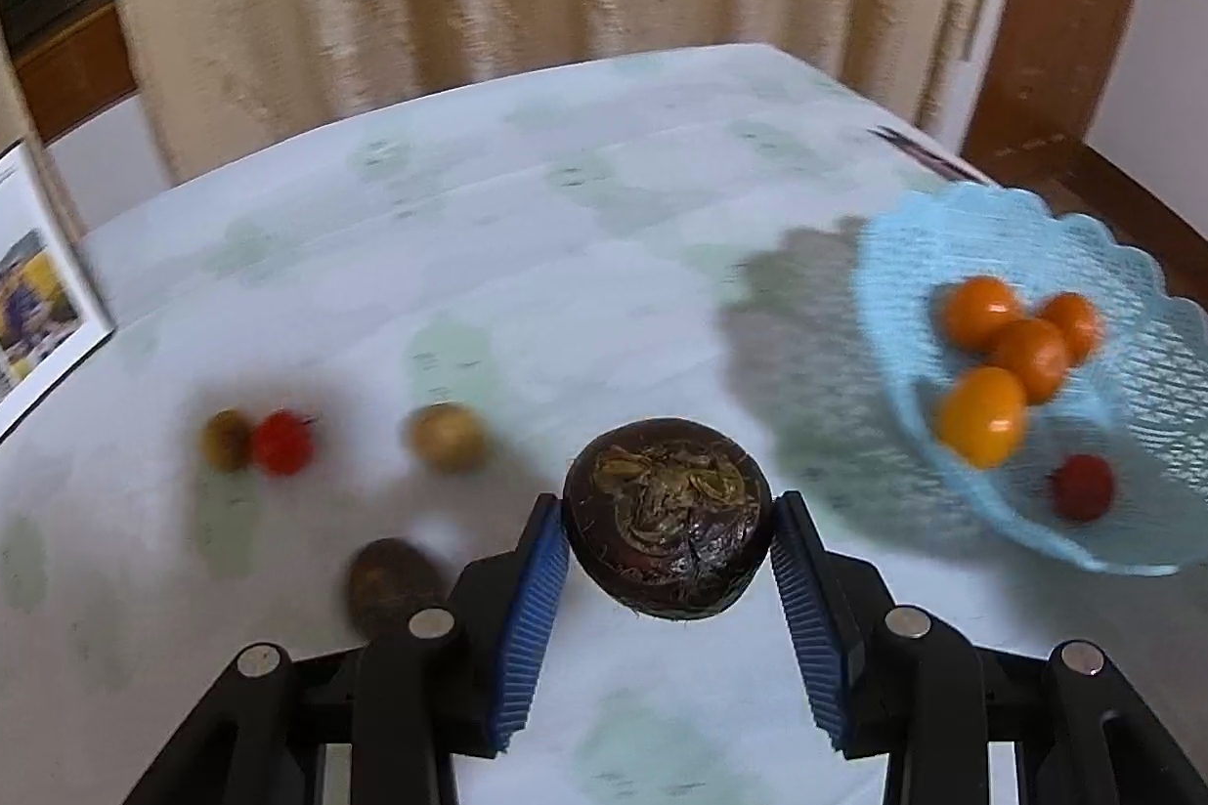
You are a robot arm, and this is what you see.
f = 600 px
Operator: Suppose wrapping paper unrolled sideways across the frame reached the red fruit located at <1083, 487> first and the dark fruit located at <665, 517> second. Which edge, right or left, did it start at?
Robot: Right.
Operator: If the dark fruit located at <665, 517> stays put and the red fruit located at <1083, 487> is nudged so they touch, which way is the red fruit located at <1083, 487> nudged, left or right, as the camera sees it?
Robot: Left.
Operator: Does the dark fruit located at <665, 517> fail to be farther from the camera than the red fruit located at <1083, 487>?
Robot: Yes.
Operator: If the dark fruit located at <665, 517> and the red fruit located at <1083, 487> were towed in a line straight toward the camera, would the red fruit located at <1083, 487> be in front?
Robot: No.
